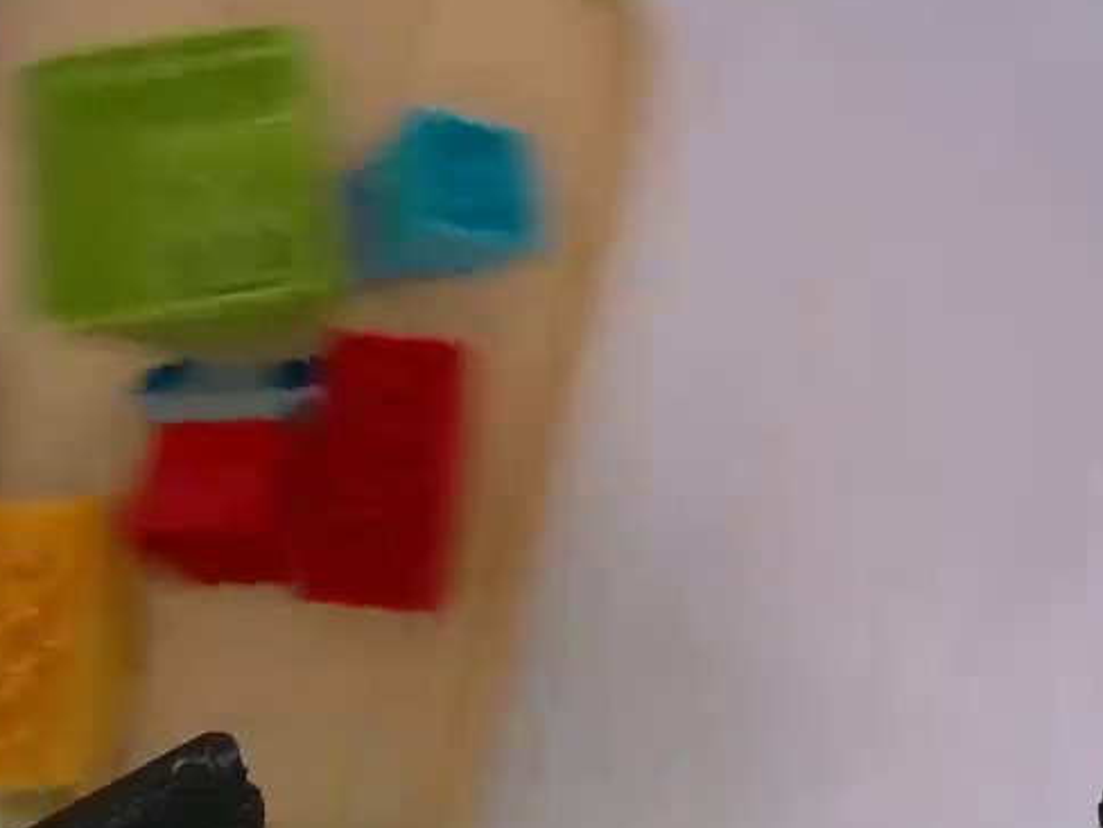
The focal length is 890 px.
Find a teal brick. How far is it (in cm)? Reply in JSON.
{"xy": [446, 193], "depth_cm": 21.4}
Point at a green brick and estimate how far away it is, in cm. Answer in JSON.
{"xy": [181, 175], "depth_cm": 21.7}
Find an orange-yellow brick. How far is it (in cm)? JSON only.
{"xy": [32, 641], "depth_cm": 20.4}
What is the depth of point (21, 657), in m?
0.20
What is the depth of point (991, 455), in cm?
22.9
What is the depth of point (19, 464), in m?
0.23
